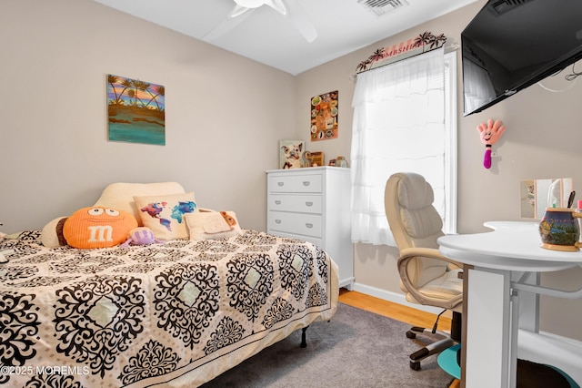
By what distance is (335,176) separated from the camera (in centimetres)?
305

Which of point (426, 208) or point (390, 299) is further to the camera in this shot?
point (390, 299)

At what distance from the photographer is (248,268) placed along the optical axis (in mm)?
1635

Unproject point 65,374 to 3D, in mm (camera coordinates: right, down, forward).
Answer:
(-801, 643, 1070)

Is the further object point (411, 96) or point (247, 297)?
point (411, 96)

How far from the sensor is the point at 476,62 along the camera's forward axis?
192 cm

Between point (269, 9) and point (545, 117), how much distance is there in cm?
224

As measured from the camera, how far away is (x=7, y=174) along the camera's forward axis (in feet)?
6.93

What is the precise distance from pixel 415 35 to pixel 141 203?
2.78m

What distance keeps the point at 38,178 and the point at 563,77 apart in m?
3.74

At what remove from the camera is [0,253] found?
4.93ft

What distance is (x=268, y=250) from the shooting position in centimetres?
185

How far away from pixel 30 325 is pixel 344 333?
6.08 ft

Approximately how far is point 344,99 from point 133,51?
2118mm

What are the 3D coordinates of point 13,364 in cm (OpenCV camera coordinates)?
(-92, 56, 99)

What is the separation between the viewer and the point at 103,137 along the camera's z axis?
251 centimetres

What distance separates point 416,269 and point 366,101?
1897mm

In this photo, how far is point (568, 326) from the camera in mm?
1995

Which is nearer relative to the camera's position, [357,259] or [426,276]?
[426,276]

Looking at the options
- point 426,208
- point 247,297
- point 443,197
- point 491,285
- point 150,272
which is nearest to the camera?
point 491,285

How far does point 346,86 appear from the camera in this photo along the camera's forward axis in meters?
3.34

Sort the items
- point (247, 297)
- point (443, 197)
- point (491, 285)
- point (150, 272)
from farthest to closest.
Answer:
point (443, 197)
point (247, 297)
point (150, 272)
point (491, 285)

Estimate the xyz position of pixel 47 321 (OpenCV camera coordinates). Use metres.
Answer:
(-0.86, 0.45, 1.06)
